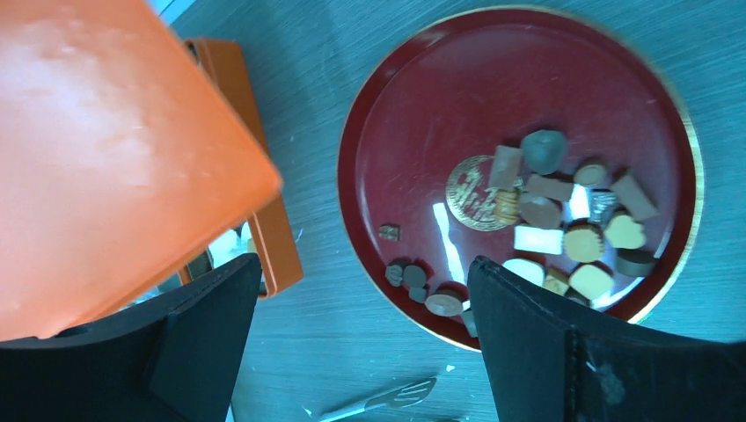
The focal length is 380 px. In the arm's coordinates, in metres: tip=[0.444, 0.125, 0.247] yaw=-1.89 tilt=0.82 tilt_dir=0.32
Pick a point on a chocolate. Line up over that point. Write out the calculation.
Chocolate: pixel (544, 186)
Where the gripper would land: (498, 186)
Gap right in the image: about 0.037 m
Gap up in the image: about 0.004 m
Image right, in the arm's axes = (cos(yaw), sin(yaw)) = (cos(-1.89), sin(-1.89)) = (-0.314, -0.949)
Image up, in the arm's axes = (-sin(yaw), cos(yaw)) = (0.949, -0.314)
Move = gap right * image right + gap up * image up = 0.037 * (-0.314, -0.949) + 0.004 * (0.949, -0.314) = (-0.008, -0.036) m
Goal = tip + move = (0.444, 0.125) + (-0.008, -0.036) = (0.436, 0.089) m
Length of the move = sqrt((-0.008)^2 + (-0.036)^2) = 0.037 m
Already lined up (within 0.02 m)? 0.037 >= 0.02, so no
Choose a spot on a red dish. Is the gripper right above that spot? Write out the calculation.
Red dish: pixel (506, 72)
Where the gripper would land: (498, 186)
Gap right in the image: about -0.004 m
Gap up in the image: about 0.094 m
Image right, in the arm's axes = (cos(yaw), sin(yaw)) = (cos(-1.89), sin(-1.89)) = (-0.314, -0.949)
Image up, in the arm's axes = (-sin(yaw), cos(yaw)) = (0.949, -0.314)
Move = gap right * image right + gap up * image up = -0.004 * (-0.314, -0.949) + 0.094 * (0.949, -0.314) = (0.090, -0.026) m
Goal = tip + move = (0.444, 0.125) + (0.090, -0.026) = (0.534, 0.099) m
Length of the move = sqrt(0.090^2 + (-0.026)^2) = 0.094 m
Lined up (within 0.02 m)? 0.094 >= 0.02, so no
